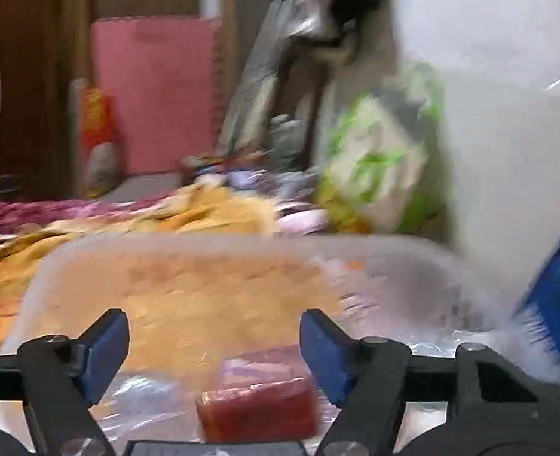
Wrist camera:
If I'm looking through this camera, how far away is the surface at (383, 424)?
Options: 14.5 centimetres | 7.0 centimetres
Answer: 7.0 centimetres
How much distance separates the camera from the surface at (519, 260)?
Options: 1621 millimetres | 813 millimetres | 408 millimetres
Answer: 813 millimetres
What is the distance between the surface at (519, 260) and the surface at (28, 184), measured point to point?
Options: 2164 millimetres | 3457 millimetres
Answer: 2164 millimetres
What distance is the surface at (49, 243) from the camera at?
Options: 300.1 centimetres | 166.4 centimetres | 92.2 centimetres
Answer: 92.2 centimetres
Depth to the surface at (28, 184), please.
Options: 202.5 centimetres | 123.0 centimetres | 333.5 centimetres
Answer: 202.5 centimetres
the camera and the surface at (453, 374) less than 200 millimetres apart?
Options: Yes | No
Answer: Yes
